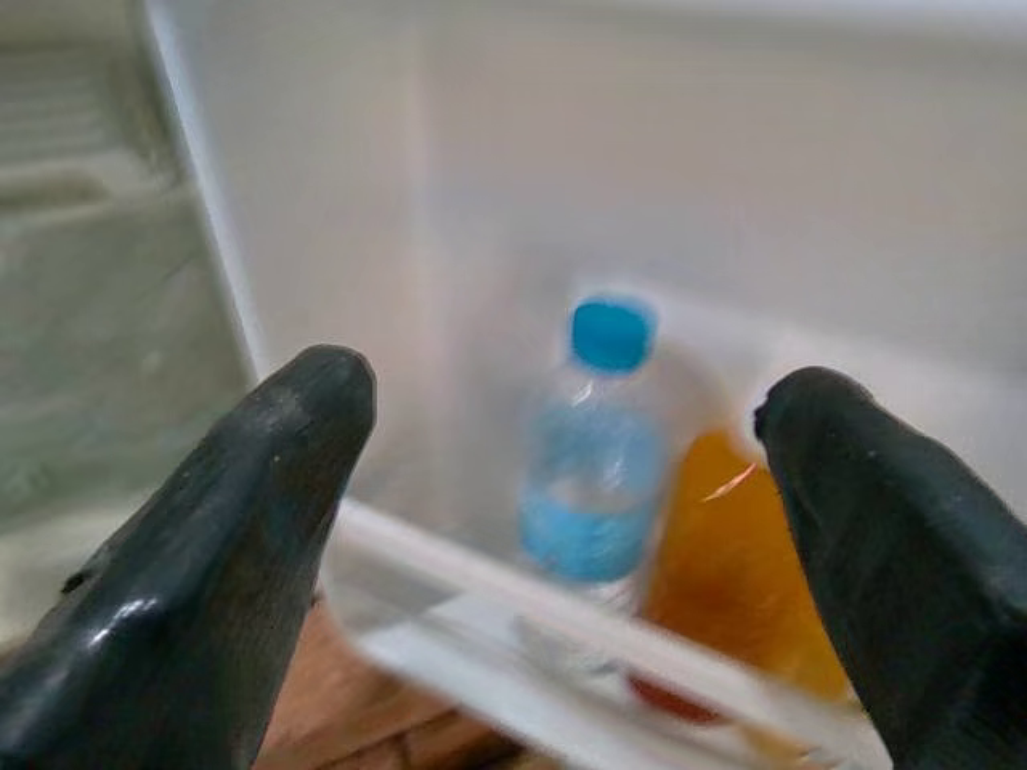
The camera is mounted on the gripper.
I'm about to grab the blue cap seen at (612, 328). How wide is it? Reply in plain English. 27 millimeters wide.
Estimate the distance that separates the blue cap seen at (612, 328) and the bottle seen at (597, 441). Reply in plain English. It comes to 40 millimeters.
